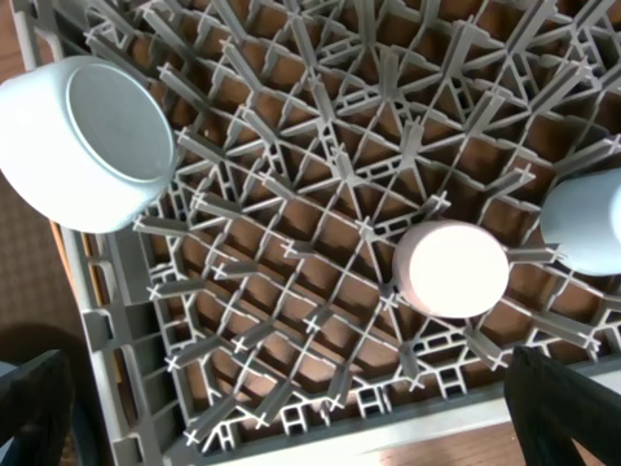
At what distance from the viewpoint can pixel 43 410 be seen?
0.076 metres

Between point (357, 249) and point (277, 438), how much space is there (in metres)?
0.179

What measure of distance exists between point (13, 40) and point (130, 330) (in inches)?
14.25

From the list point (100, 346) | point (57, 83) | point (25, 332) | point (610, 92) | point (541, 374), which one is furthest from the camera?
point (25, 332)

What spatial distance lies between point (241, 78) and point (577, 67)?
0.262 m

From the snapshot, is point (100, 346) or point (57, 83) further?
point (100, 346)

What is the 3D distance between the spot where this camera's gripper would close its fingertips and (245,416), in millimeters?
304

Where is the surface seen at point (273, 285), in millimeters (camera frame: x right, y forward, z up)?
(-34, 378, -47)

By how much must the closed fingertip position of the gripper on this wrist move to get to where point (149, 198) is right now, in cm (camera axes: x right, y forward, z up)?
(-10.4, 18.3, 5.7)

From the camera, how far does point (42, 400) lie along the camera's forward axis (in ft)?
0.249

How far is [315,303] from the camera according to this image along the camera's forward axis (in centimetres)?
36.5

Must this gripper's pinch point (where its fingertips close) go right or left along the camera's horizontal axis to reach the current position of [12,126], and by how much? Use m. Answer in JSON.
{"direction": "left", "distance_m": 0.161}

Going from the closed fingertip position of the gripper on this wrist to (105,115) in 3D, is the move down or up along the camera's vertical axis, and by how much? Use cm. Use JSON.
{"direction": "up", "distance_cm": 10.7}

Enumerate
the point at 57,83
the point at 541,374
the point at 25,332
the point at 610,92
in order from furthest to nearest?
the point at 25,332
the point at 610,92
the point at 57,83
the point at 541,374

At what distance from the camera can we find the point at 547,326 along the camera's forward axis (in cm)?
31.6

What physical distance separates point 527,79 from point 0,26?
546 mm

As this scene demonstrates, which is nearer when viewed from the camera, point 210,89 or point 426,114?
point 426,114

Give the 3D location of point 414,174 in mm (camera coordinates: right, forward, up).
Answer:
(87, 357, 50)

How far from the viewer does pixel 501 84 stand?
353 millimetres

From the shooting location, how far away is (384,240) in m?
0.355

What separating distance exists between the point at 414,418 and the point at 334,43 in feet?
1.066

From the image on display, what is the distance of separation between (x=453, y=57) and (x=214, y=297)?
0.279 m

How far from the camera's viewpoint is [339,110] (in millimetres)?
367

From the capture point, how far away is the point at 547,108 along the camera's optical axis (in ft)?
1.070

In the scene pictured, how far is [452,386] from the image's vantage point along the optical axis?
346 millimetres

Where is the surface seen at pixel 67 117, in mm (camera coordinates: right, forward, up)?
(-137, 229, 65)

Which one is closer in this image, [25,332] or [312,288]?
[312,288]
